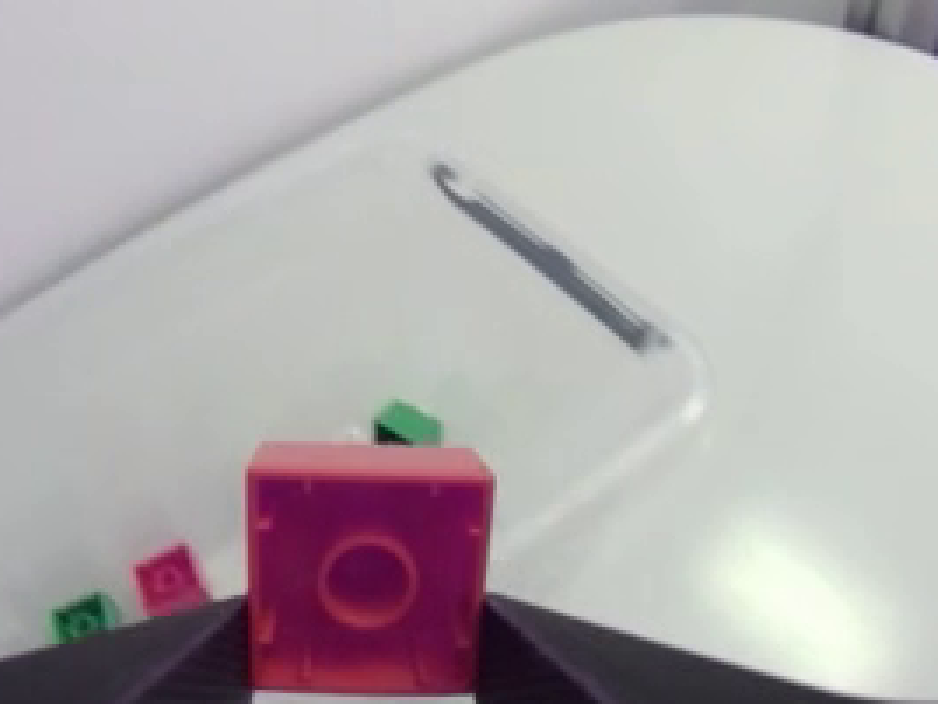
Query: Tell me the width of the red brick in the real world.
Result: 1.2 inches.
